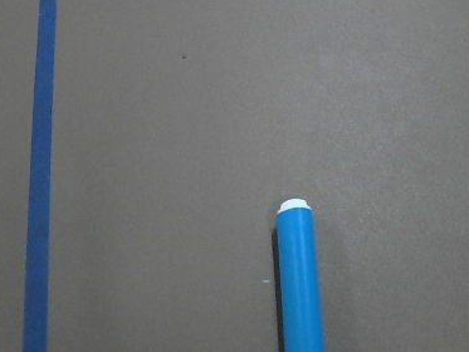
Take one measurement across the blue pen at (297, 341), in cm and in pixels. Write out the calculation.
True span ≈ 1.4 cm
Edges: (284, 343), (322, 340)
Apparent span = √((322 - 284)² + (343 - 340)²) = 38 px
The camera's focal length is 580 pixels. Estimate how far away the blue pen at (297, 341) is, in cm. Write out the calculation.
Depth = focal length · true span / apparent span = 580 · 1.4 / 38 = 21.4 cm
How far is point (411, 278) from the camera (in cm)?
24.0
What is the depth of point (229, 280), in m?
0.245
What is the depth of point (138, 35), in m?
0.314
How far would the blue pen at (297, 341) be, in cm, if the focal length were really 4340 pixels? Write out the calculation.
Depth = focal length · true span / apparent span = 4340 · 1.4 / 38 = 159.9 cm
